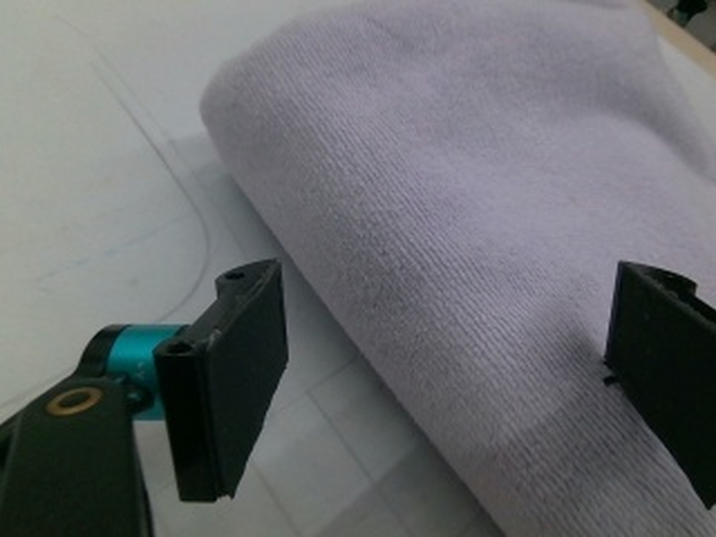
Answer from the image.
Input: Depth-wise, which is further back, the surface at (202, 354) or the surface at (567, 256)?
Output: surface at (567, 256)
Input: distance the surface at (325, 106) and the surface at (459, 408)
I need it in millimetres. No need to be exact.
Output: 74
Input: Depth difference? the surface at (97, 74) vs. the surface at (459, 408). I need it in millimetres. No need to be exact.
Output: 63
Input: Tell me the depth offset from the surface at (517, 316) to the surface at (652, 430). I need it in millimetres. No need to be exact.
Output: -25
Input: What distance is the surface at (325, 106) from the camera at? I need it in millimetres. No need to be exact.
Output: 114
